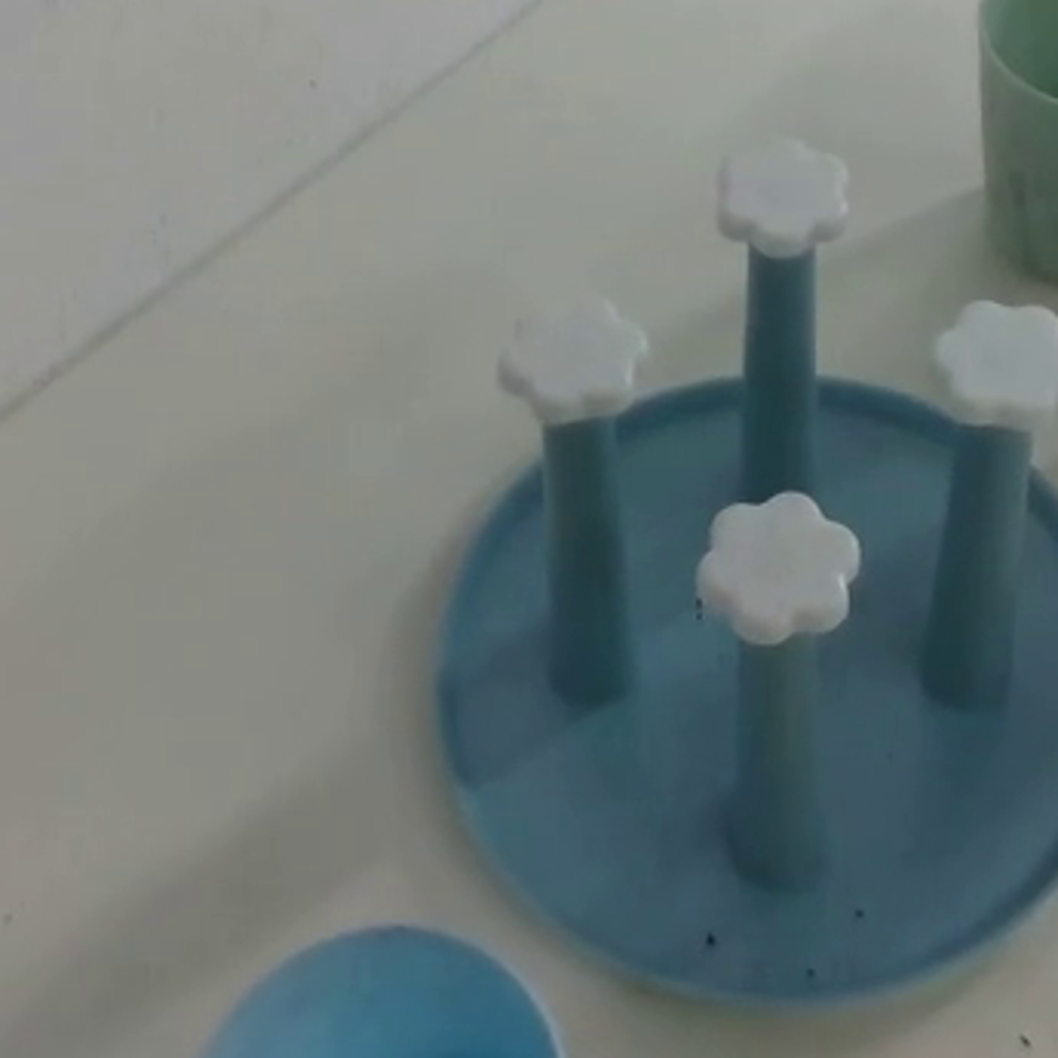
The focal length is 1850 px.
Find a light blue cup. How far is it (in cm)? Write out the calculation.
Location: (391, 1016)
Edges: (228, 1018), (547, 1018)
Span in the image = 547 - 228 = 319 px
Real span ≈ 7.0 cm
Distance from the camera = focal length · real span / span in the image = 1850 · 7.0 / 319 = 40.6 cm
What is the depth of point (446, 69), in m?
0.697
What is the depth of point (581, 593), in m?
0.481
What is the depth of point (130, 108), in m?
0.591
